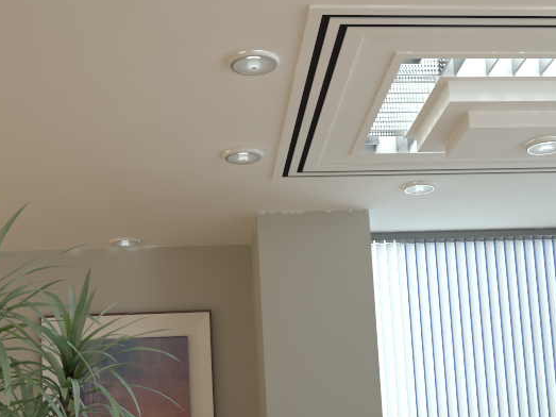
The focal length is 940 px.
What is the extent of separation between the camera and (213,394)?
7.10 metres

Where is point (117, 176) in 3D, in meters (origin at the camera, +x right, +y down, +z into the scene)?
(-0.95, -0.18, 5.72)

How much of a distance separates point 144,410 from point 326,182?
2378 millimetres

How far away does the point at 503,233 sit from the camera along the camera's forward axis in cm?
740

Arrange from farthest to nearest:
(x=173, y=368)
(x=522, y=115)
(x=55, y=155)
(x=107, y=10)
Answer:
1. (x=173, y=368)
2. (x=55, y=155)
3. (x=522, y=115)
4. (x=107, y=10)

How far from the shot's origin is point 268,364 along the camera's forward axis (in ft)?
20.7

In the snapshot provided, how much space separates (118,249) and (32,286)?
71cm

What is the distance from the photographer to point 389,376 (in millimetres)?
7126

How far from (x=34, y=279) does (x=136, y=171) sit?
2.08 metres

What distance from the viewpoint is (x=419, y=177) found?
19.5 ft

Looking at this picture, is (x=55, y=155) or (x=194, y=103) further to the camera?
(x=55, y=155)

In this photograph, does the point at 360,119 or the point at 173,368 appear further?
the point at 173,368

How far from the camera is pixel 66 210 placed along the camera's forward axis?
6356mm

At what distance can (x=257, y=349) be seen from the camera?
7.03 meters

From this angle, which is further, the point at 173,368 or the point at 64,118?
the point at 173,368

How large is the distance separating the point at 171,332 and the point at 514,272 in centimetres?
276

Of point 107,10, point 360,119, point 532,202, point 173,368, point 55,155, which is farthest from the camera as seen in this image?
point 173,368

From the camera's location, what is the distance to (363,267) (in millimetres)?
6562

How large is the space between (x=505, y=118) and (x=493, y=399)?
317 cm

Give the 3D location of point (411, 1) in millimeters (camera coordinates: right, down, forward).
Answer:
(530, -805, 3804)

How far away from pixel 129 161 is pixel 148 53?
1.40 metres

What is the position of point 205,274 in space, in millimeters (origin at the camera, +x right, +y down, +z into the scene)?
(-568, 525, 7409)

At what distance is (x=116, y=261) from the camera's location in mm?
7387
